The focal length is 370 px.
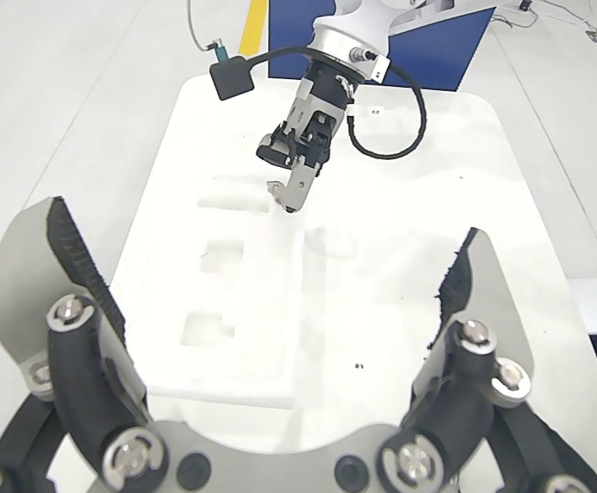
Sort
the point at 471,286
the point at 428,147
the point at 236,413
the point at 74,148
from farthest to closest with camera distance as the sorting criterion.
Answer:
the point at 74,148 → the point at 428,147 → the point at 236,413 → the point at 471,286

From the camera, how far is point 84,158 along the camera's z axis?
4.441ft

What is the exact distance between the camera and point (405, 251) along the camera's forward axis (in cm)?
52.1

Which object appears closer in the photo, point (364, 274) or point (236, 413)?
point (236, 413)

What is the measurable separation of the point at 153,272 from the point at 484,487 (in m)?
0.416

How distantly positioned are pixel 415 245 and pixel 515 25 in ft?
7.715

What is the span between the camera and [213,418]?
0.375 metres

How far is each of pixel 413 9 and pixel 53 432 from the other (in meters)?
0.389

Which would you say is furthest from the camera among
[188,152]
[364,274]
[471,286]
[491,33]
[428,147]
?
[491,33]

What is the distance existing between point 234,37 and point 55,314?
209.5 cm

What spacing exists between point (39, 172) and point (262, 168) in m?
1.180

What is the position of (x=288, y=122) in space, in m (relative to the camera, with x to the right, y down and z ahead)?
(-0.010, -0.136, 0.396)

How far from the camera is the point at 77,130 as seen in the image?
4.681ft

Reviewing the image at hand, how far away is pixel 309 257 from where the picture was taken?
0.503 m

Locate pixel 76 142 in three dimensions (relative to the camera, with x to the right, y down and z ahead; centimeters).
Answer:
(-89.6, -41.5, 139.3)

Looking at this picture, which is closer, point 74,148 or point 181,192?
point 181,192

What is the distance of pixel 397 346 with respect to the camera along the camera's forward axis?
450 millimetres

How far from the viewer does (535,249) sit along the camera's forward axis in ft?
1.771

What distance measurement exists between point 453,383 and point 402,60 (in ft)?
2.541

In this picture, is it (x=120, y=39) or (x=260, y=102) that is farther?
(x=120, y=39)

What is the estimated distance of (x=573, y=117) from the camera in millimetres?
1706

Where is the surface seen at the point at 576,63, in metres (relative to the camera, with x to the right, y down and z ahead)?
(1.527, -0.994, 1.954)

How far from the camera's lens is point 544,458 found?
0.073m
